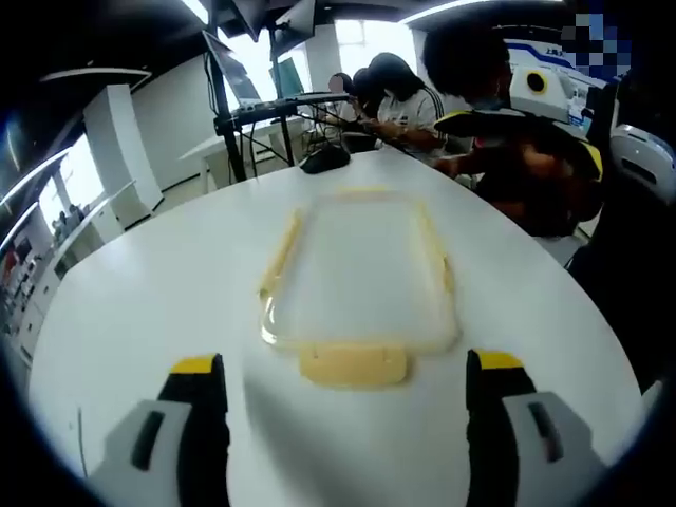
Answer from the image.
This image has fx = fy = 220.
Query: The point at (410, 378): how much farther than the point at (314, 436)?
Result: 0.8 in
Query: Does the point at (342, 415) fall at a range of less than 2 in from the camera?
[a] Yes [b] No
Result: [b] No
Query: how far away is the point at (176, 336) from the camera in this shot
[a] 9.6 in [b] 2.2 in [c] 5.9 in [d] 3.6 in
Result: [c] 5.9 in
